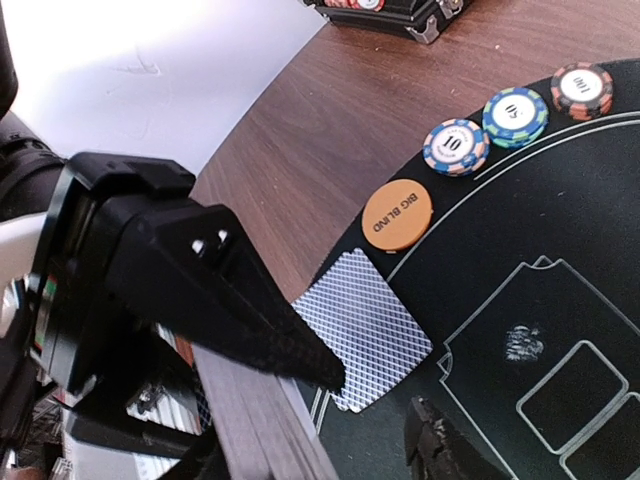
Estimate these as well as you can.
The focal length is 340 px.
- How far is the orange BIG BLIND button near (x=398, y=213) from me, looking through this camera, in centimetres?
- ~20.9 cm
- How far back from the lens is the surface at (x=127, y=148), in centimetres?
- ~44.3 cm
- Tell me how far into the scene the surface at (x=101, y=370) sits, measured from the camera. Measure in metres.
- ~0.103 m
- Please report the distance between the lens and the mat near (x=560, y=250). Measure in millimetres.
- ~141 mm
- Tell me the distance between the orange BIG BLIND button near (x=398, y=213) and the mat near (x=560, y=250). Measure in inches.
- ~4.0 in
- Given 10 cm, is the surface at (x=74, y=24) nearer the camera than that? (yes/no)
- no
